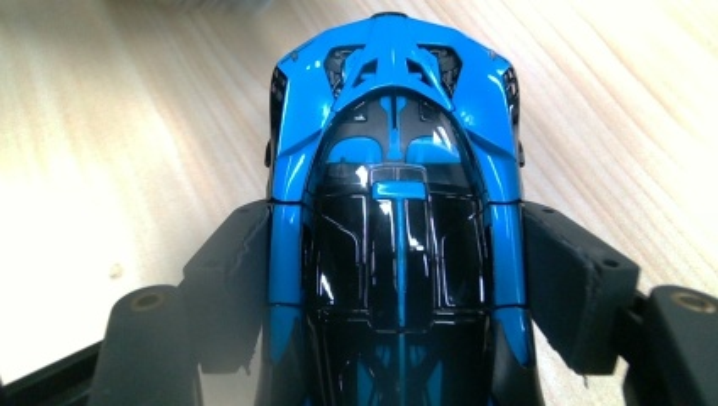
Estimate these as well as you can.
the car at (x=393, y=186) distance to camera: 7.7cm
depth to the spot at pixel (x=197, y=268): 6.2cm
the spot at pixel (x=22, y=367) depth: 12.7cm
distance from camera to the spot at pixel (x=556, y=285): 7.1cm
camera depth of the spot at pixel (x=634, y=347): 6.1cm
